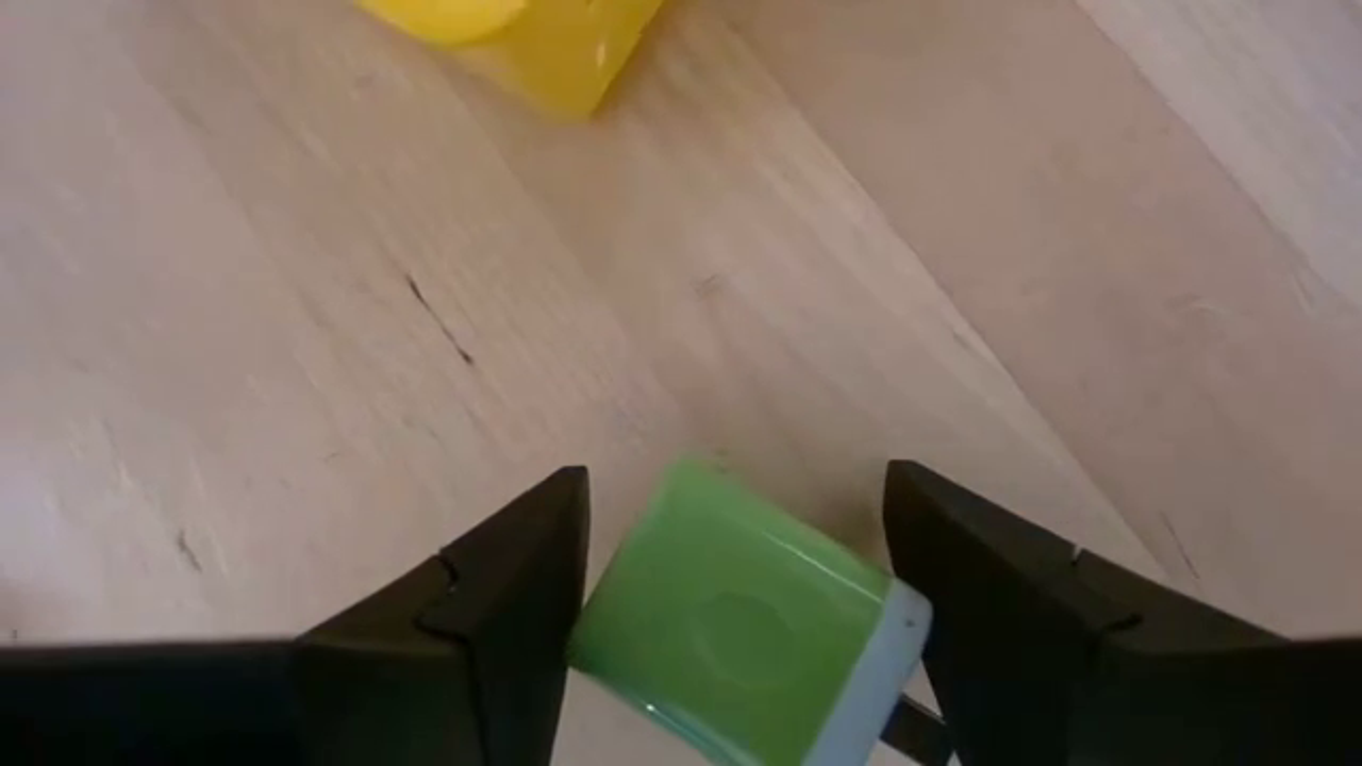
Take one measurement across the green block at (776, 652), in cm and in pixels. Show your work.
Actual span ≈ 3.6 cm
Edges: (616, 558), (887, 718)
Apparent span = sqrt((887 - 616)^2 + (718 - 558)^2) = 315 px
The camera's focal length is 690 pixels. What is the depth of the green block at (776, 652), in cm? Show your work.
Distance from the camera = focal length * actual span / apparent span = 690 * 3.6 / 315 = 7.9 cm
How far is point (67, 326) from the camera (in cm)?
13.4
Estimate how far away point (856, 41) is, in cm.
11.9
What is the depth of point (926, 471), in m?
0.101
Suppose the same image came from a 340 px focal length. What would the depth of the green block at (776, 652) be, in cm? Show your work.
Distance from the camera = focal length * actual span / apparent span = 340 * 3.6 / 315 = 3.9 cm
